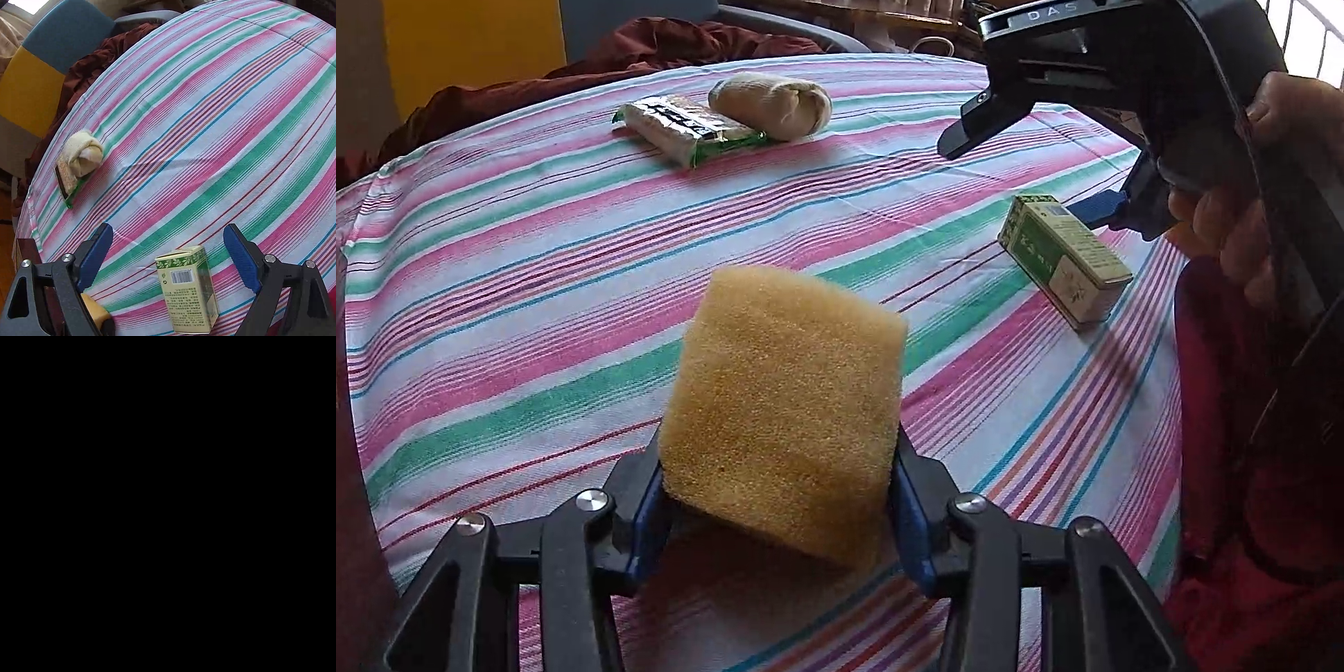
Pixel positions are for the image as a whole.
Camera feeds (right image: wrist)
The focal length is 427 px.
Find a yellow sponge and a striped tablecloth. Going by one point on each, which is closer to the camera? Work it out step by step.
Yellow sponge: at (782, 417), depth ≈ 9.2 cm
Striped tablecloth: at (567, 295), depth ≈ 15.9 cm
Depths: 9.2 < 15.9
Closer: yellow sponge
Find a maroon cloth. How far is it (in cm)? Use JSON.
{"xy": [664, 39], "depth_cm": 52.3}
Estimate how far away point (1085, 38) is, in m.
0.109
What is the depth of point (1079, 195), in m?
0.279
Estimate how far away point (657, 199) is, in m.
0.214
